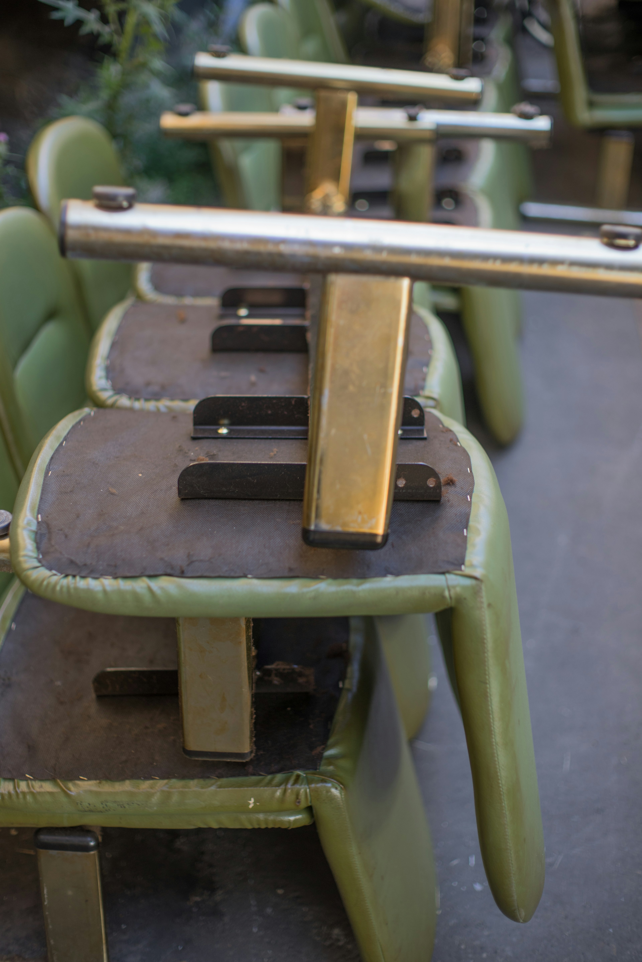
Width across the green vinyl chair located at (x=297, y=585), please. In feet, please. approx. 1.4 feet
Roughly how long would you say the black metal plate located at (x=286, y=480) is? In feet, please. approx. 0.8 feet
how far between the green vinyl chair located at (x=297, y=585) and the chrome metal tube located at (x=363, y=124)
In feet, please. approx. 2.7 feet
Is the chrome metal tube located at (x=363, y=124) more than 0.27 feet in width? no
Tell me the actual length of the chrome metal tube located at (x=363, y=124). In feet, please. approx. 1.7 feet
